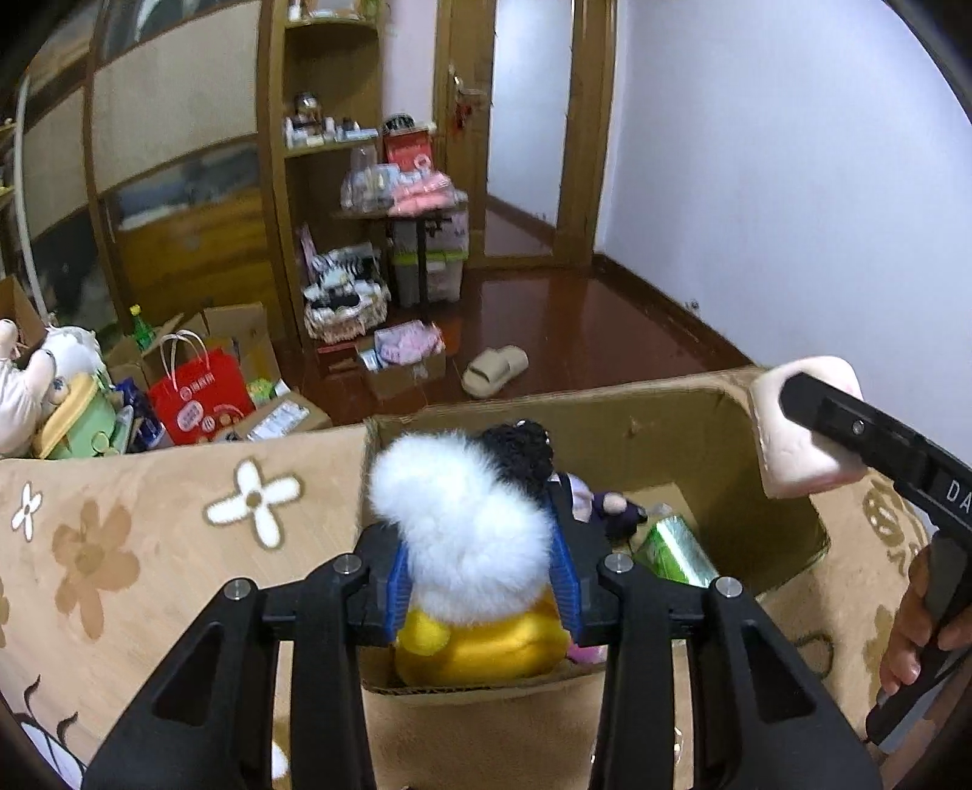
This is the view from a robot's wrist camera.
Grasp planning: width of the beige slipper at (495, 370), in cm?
I'd estimate 11 centimetres.
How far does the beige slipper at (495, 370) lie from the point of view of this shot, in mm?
Its depth is about 1049 millimetres.
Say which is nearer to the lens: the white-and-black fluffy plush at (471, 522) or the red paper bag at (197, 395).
That would be the white-and-black fluffy plush.
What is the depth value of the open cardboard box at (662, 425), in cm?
Close to 24 centimetres.
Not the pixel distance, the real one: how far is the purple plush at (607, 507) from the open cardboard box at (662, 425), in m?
About 0.08 metres.
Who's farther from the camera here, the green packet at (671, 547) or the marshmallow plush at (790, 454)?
Looks like the green packet.
